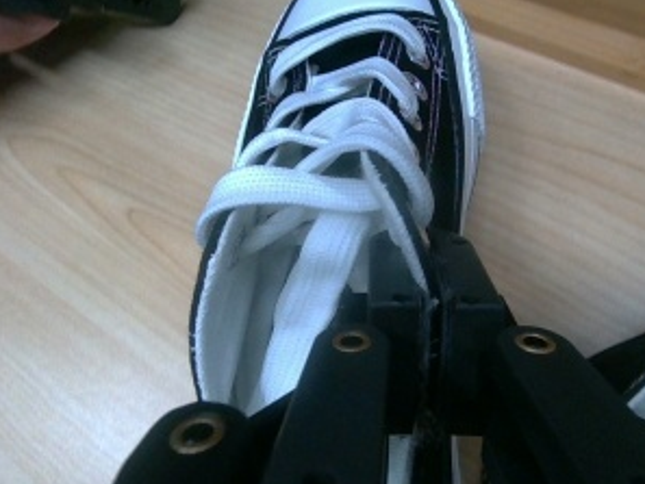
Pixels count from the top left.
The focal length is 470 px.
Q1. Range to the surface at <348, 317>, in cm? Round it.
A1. 9 cm.

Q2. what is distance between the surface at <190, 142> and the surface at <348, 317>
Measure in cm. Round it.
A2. Estimated: 18 cm.

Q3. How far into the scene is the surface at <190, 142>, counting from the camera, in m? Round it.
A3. About 0.24 m from the camera.

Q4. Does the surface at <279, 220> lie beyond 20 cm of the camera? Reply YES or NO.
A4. NO

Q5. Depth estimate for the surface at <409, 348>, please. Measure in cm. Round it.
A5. Roughly 8 cm.

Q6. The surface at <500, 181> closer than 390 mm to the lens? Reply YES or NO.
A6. YES

